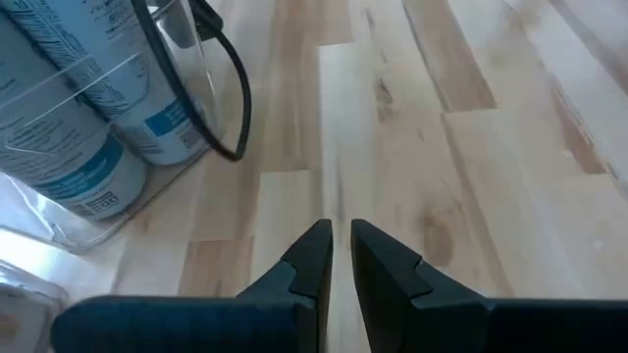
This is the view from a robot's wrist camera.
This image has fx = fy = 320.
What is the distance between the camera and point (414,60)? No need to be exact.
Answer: Estimated at 0.27 m.
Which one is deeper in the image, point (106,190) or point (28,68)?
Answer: Probably point (106,190).
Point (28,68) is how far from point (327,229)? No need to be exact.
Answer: approx 0.17 m
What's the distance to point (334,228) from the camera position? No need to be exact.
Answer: Estimated at 0.19 m.
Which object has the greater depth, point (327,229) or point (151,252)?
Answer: That's point (151,252).
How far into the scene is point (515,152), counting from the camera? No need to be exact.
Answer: Looks like 0.21 m.
